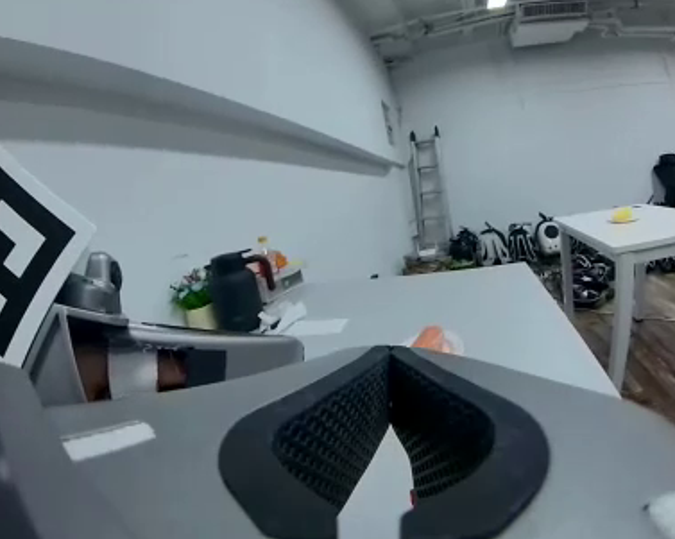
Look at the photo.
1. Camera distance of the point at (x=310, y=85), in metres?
1.291 metres
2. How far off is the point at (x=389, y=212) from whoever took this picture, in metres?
2.820 metres
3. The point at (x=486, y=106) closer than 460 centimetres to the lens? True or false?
True
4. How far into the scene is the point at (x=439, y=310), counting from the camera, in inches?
24.9 inches
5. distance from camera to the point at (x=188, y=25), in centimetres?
60.8 centimetres
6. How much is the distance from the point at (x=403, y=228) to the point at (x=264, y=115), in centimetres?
251.6 centimetres
